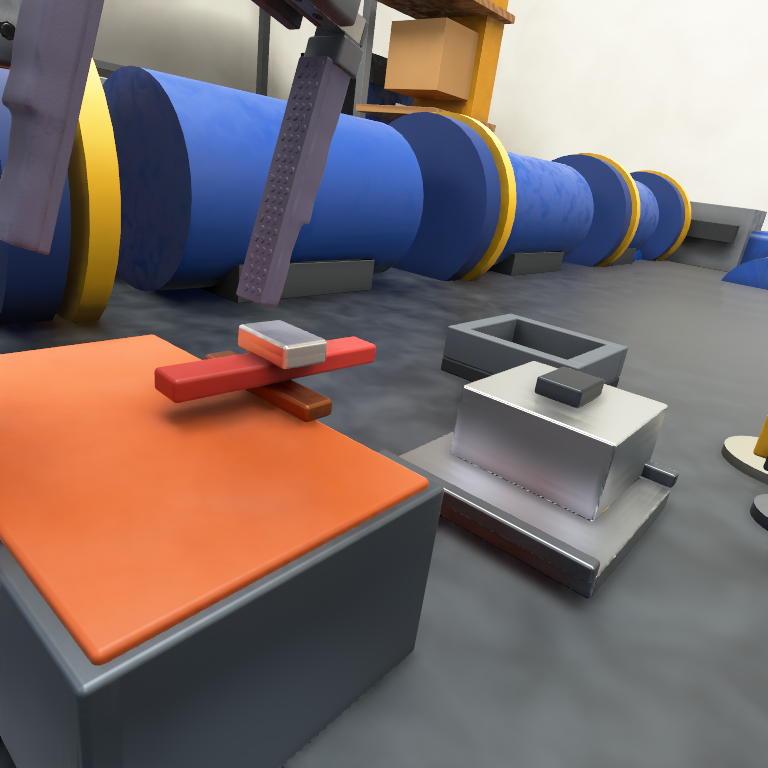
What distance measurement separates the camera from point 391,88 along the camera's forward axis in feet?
8.44

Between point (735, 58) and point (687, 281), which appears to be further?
point (735, 58)

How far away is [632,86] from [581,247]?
180.2 centimetres

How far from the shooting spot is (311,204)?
0.777ft

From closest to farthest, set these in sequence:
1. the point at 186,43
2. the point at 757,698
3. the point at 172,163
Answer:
the point at 757,698 → the point at 172,163 → the point at 186,43

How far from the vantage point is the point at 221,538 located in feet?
0.53

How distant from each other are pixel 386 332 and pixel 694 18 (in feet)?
9.63

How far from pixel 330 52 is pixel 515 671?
261 millimetres

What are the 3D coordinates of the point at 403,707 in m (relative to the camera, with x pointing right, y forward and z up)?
(0.007, 0.212, -0.121)

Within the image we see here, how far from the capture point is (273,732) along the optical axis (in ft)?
0.57

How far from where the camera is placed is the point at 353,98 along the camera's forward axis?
2.91 metres

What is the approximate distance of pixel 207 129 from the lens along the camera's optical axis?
63.1cm

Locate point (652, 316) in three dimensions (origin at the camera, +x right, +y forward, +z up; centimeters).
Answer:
(48.7, 102.7, 12.2)

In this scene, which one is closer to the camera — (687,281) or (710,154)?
(687,281)

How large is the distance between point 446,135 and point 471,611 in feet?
3.12

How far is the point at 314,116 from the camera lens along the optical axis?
0.22m

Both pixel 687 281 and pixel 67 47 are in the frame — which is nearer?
pixel 67 47

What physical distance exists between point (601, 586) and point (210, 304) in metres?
0.57

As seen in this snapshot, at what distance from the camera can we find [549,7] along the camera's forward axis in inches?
120.42

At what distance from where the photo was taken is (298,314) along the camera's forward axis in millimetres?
724

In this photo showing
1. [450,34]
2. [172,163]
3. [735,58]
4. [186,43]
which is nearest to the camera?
[172,163]

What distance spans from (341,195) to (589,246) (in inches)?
41.87

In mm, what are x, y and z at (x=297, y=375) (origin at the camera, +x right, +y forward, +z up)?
(-39, 257, 4)
